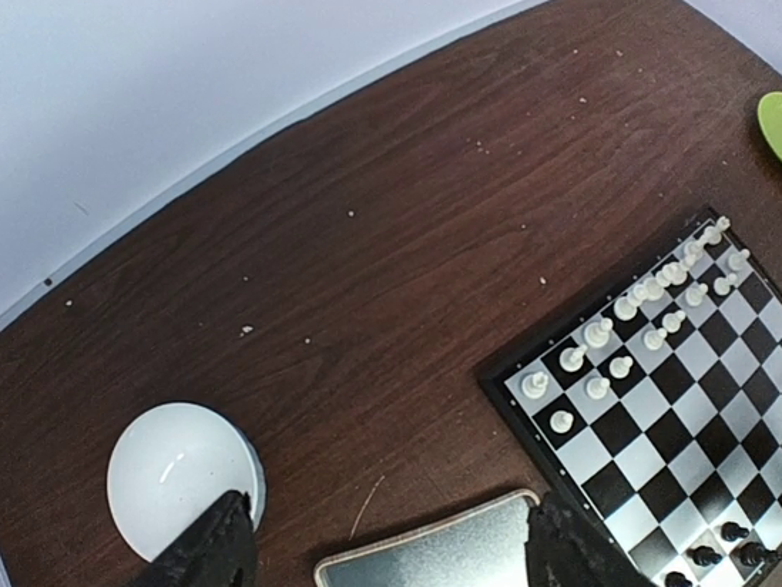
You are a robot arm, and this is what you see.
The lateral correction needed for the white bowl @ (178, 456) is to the left.
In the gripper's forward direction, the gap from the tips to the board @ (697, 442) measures 15.6 cm.
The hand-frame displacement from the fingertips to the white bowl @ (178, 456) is 16.0 cm left, 17.5 cm down and 17.1 cm forward.
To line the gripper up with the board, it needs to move 23.5 cm right.
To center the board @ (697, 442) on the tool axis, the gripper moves 23.5 cm right and 15.6 cm down.
